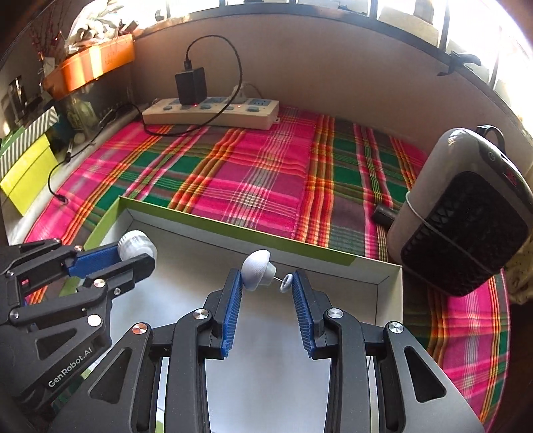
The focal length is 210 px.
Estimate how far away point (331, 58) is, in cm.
25.3
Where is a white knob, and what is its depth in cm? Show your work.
Pixel: (256, 269)
Opposite edges: (241, 276), (272, 264)
Size in the image = √((272 − 241)² + (276 − 264)²) = 33 px
True size ≈ 1.9 cm
Distance from the camera = focal length × true size / size in the image = 210 × 1.9 / 33 = 12.1 cm
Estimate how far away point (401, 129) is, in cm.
30.3
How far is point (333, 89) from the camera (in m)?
0.30
